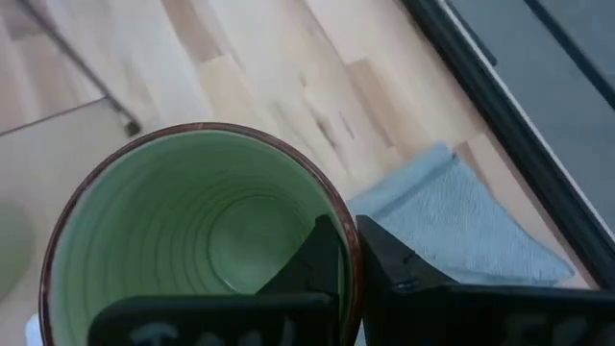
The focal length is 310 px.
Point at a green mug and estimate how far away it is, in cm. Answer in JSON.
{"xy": [188, 215], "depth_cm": 14.0}
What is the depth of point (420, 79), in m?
0.31
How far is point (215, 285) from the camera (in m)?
0.15
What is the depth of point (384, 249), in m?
0.08
